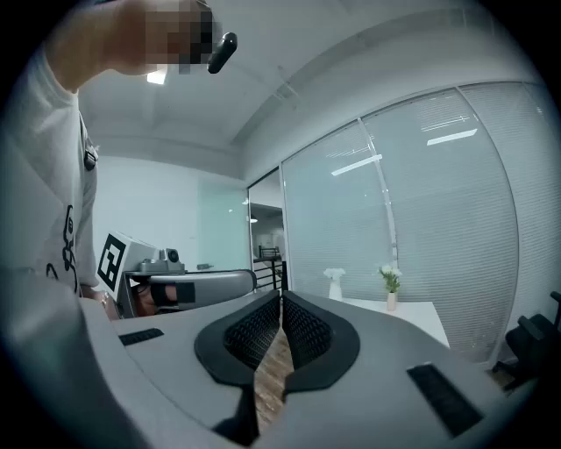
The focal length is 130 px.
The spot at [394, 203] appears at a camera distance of 2.8 ft.
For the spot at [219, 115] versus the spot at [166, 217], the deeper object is the spot at [219, 115].
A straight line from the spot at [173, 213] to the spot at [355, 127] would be 8.2 ft long.
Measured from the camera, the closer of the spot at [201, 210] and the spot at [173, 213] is the spot at [173, 213].
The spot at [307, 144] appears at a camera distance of 4.7 ft.
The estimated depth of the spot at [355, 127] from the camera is 3.4 ft.
